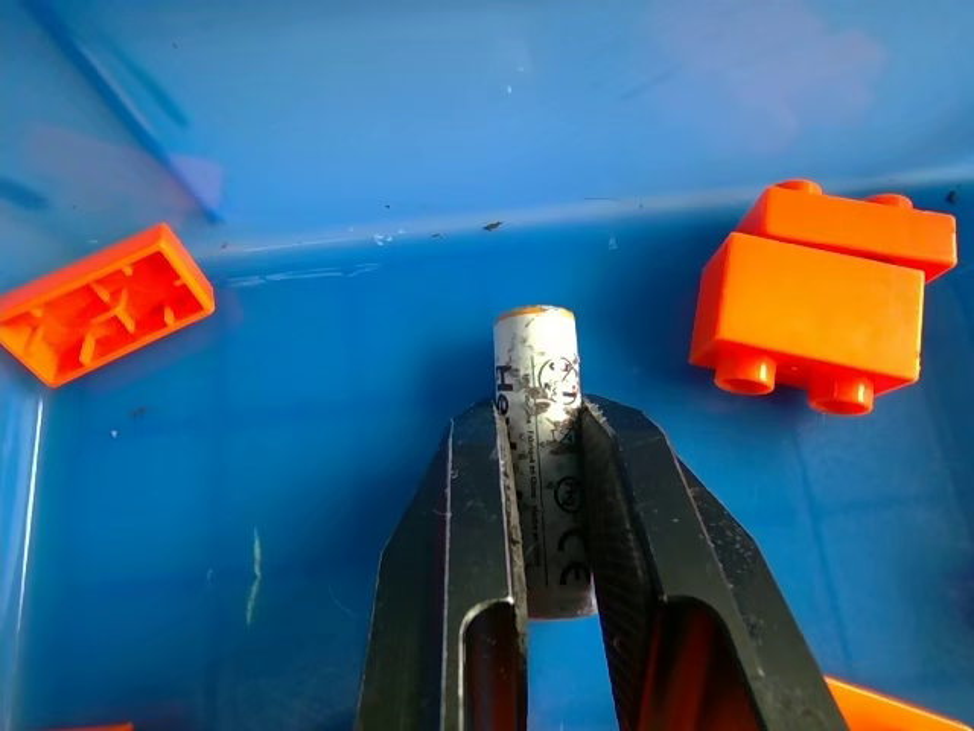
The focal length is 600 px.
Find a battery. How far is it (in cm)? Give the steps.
Location: (536, 343)
Edge pixels: (532, 306), (552, 618)
Span in the image = sqrt((552 - 532)^2 + (618 - 306)^2) = 313 px
Real span: about 4.7 cm
Distance from the camera = focal length * real span / span in the image = 600 * 4.7 / 313 = 9.0 cm
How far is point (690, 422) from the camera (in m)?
0.11
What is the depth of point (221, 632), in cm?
10.0
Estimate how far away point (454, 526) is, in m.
0.07
